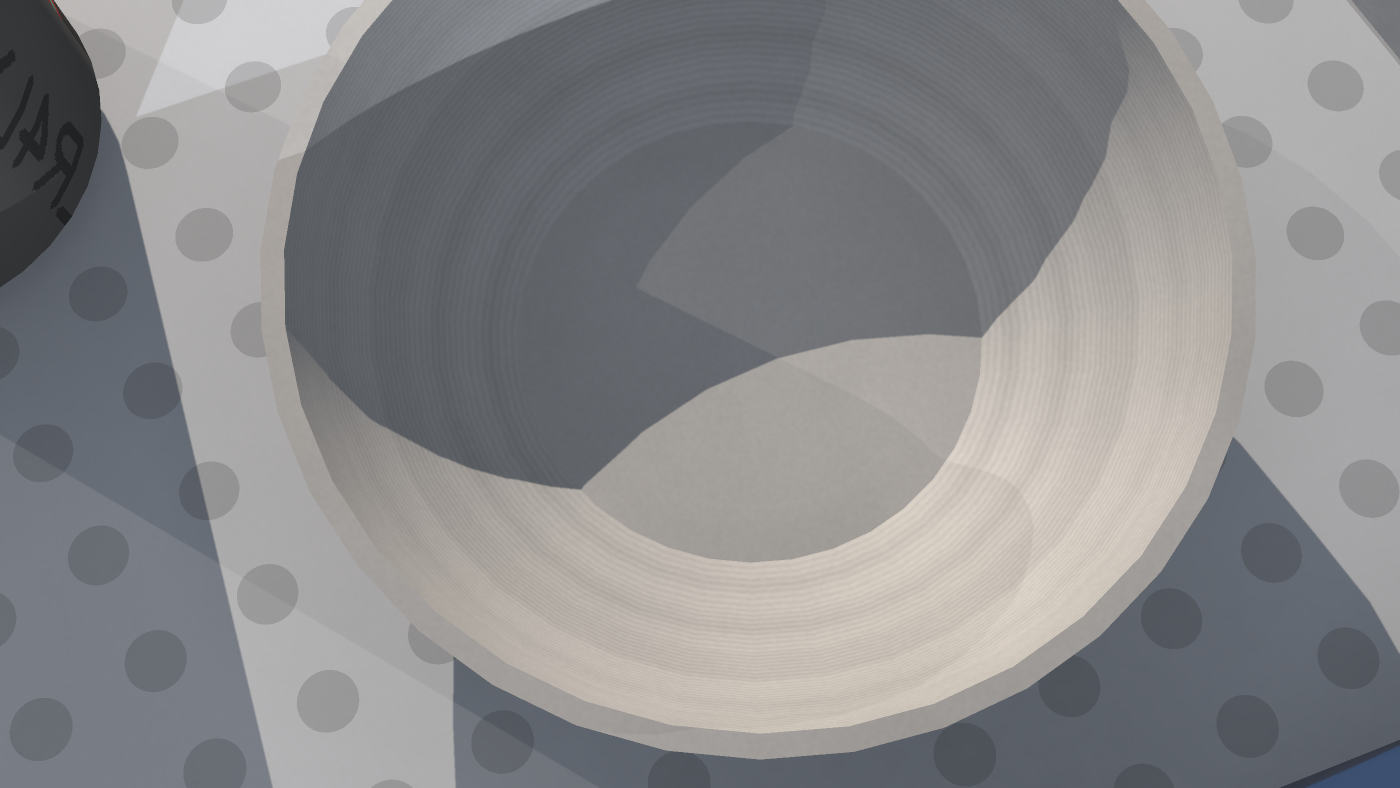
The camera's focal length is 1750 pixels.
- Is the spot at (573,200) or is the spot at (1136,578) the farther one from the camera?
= spot at (573,200)
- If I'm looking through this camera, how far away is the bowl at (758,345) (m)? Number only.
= 0.254
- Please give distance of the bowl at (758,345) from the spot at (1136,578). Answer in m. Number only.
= 0.068
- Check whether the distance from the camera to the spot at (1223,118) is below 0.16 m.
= No
